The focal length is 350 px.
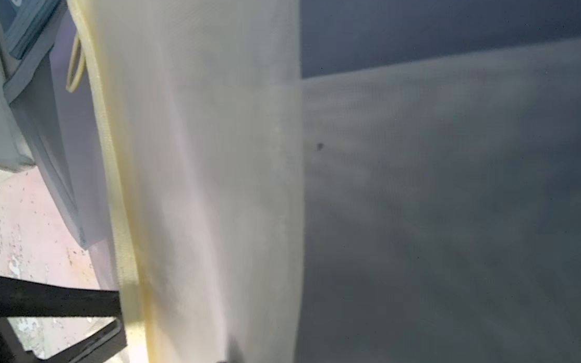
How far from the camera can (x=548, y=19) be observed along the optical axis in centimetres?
7.9

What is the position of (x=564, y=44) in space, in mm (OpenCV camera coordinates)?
(54, -26, 80)

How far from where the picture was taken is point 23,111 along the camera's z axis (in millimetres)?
209

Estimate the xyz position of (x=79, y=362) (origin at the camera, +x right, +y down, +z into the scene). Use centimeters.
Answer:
(-8.6, 6.8, 13.2)

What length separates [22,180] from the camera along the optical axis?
0.246 metres

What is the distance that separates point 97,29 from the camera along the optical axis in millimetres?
120

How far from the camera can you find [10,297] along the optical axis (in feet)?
0.380

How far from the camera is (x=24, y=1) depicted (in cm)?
16.4

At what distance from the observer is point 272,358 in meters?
0.091

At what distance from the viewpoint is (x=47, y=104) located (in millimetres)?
199

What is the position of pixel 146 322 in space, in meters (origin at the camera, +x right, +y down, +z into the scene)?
(-0.058, 0.053, 0.136)

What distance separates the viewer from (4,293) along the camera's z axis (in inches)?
4.55
